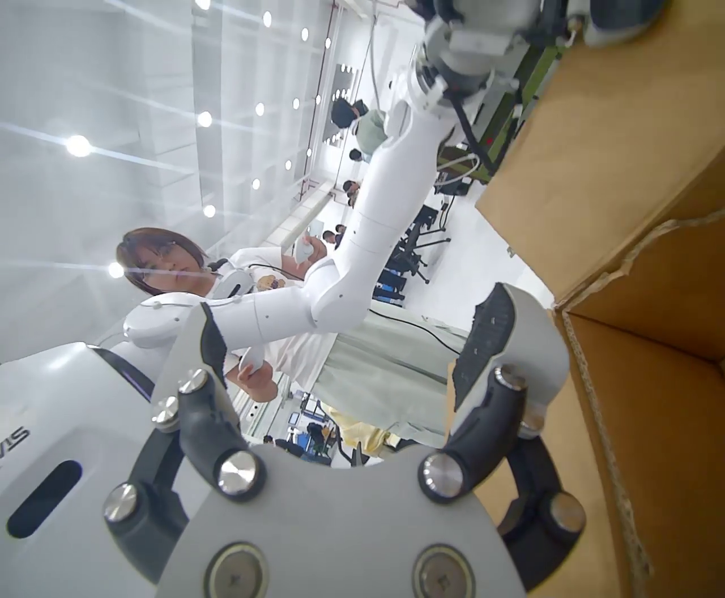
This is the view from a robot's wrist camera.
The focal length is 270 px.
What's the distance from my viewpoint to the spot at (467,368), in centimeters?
Approx. 9.2 centimeters
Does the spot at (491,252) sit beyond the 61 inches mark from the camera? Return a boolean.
True
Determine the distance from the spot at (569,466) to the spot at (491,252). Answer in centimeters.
Approx. 215.2 centimeters
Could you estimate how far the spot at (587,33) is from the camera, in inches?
Approx. 5.4 inches
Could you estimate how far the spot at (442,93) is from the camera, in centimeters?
Approx. 22.9 centimeters
